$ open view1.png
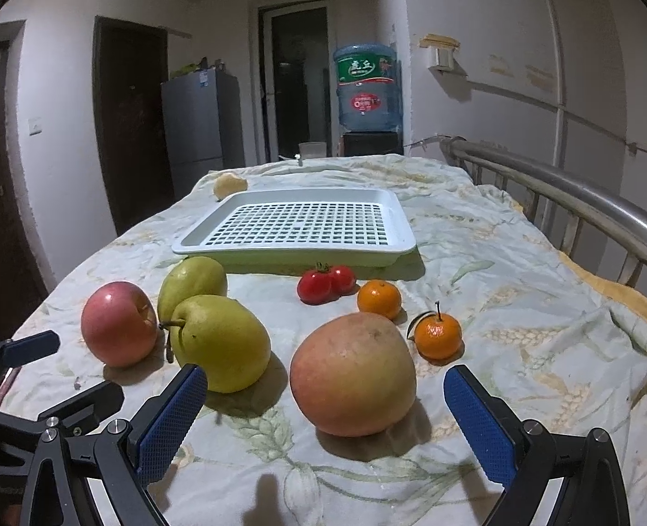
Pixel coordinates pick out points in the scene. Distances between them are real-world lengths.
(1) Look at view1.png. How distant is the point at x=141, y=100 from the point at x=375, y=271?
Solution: 2.225 m.
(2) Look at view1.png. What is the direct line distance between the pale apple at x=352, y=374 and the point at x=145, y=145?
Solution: 2.268 m.
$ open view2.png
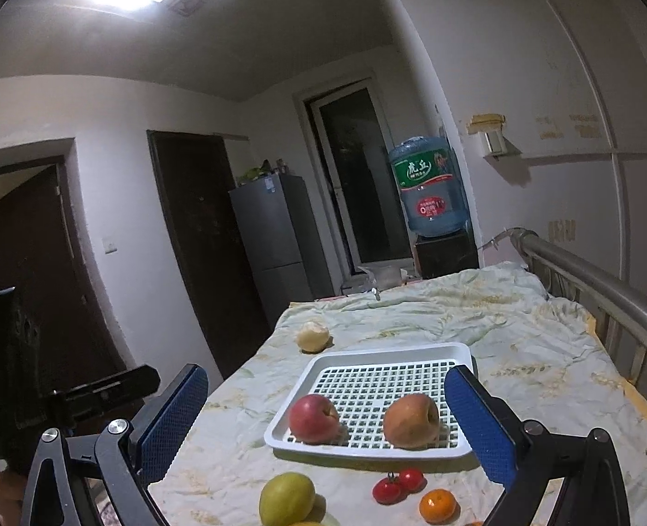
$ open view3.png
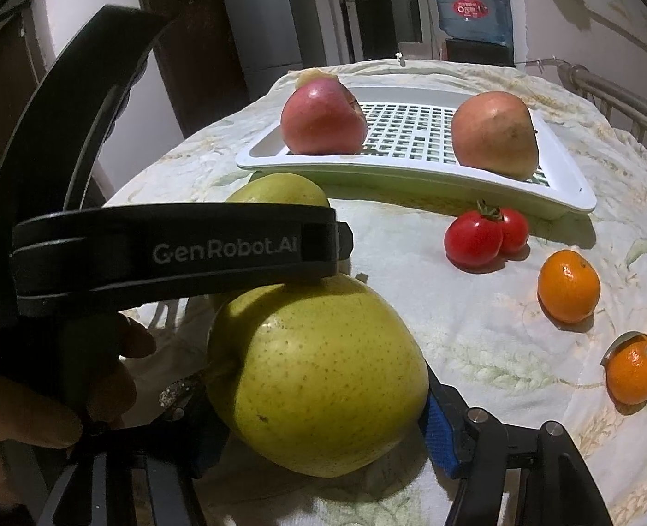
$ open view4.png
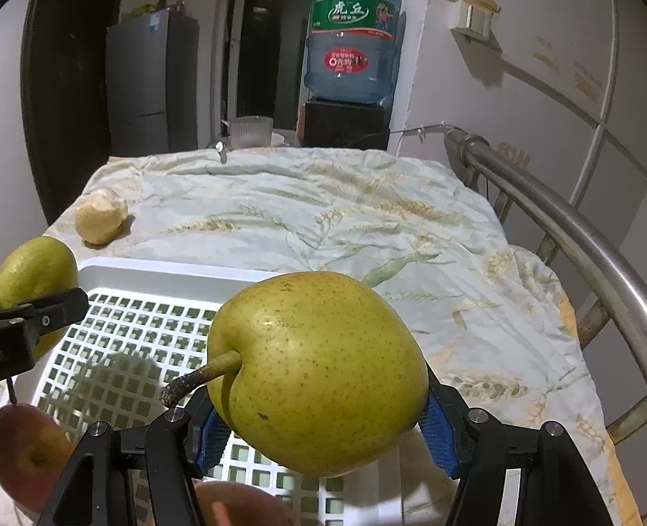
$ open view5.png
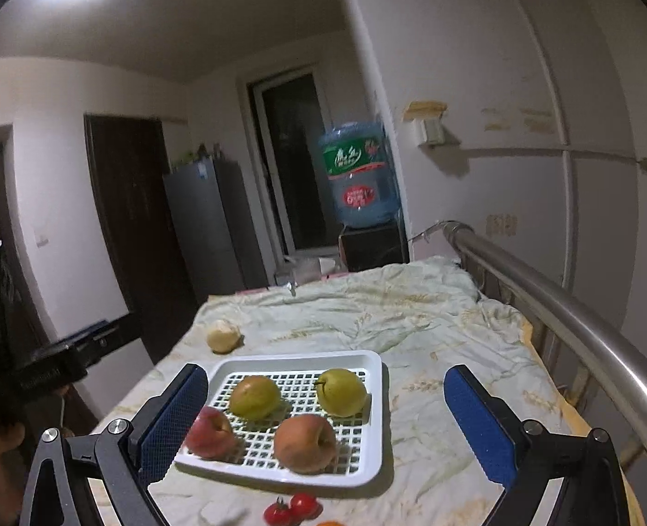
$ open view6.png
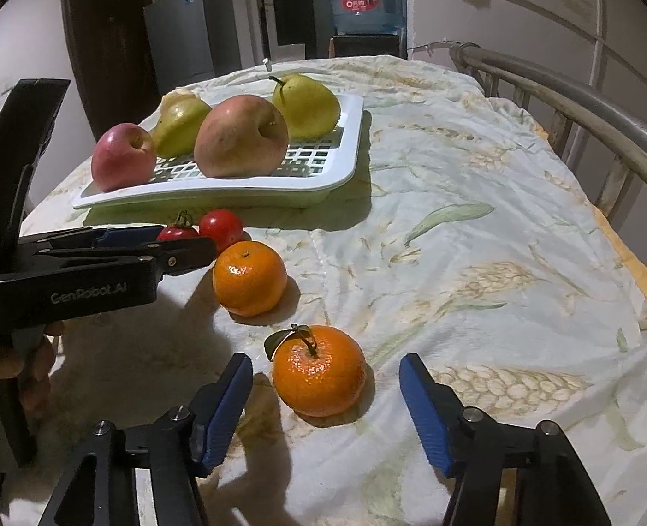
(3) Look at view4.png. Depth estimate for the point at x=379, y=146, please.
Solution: 0.742 m.
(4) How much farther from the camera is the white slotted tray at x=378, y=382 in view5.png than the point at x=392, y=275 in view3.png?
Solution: 0.235 m.
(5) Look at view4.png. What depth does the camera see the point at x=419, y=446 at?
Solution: 0.160 m.
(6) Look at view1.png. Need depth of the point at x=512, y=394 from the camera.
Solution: 0.157 m.
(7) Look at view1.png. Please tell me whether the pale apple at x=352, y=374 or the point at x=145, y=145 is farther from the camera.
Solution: The point at x=145, y=145.
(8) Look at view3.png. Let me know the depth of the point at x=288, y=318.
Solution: 0.070 m.
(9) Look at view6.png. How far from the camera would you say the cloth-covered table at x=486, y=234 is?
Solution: 0.178 m.
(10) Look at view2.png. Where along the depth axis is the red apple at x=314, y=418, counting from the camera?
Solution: 0.342 m.
